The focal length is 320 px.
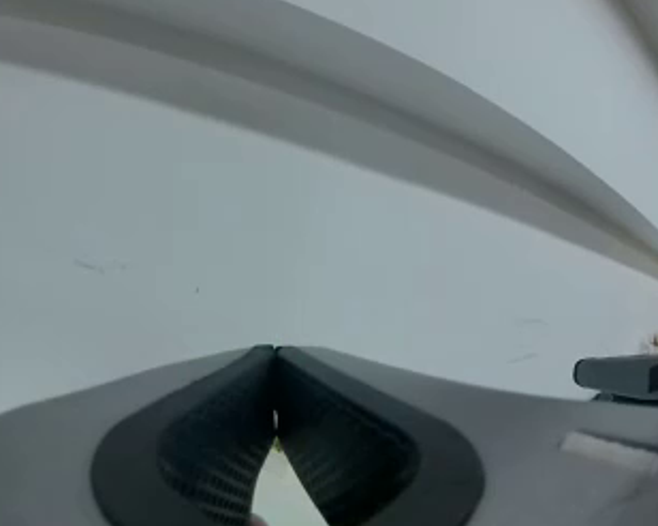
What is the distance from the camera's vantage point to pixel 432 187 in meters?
0.74

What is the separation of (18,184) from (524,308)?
4.030ft

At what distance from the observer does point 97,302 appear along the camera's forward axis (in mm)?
439

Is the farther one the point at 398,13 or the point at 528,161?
the point at 528,161

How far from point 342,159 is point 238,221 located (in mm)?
251

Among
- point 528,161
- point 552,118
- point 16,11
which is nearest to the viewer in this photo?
point 16,11

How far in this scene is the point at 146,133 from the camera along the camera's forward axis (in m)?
0.46

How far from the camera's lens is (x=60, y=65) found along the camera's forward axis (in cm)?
37.3

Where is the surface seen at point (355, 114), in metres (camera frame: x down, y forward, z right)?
(-0.314, 0.643, 0.064)

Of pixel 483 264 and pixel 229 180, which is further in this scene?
pixel 483 264

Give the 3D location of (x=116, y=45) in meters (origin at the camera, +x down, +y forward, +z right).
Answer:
(-0.382, 0.415, -0.380)

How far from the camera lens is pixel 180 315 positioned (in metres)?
0.50

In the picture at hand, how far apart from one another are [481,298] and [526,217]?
1.050ft

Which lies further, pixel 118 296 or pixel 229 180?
pixel 229 180

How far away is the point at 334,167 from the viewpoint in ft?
2.04

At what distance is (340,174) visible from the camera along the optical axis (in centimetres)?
62.8

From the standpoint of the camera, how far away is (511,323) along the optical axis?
88.7 centimetres

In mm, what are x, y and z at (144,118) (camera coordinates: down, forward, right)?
(-239, 454, -314)

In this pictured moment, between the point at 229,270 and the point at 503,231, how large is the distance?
0.74 meters

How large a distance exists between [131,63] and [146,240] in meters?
0.33

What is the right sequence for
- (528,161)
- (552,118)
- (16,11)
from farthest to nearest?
(528,161) > (552,118) > (16,11)

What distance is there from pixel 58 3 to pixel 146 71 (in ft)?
0.81

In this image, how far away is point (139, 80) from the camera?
0.44m
